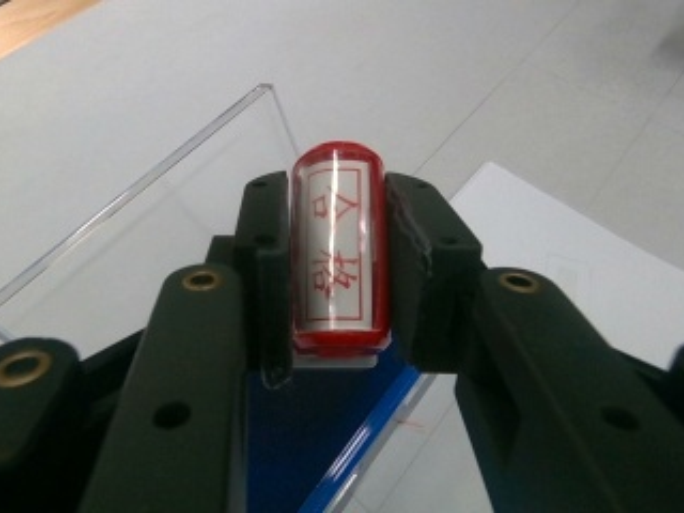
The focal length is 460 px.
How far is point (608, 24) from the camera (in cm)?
35.5
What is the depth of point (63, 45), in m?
0.352
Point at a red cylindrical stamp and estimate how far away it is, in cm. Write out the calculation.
Pixel: (338, 261)
Opposite edges: (336, 142), (342, 355)
Apparent span = √((342 - 336)² + (355 - 142)²) = 213 px
True span ≈ 4.9 cm
Depth = focal length × true span / apparent span = 460 × 4.9 / 213 = 10.6 cm
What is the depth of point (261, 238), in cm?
8.8
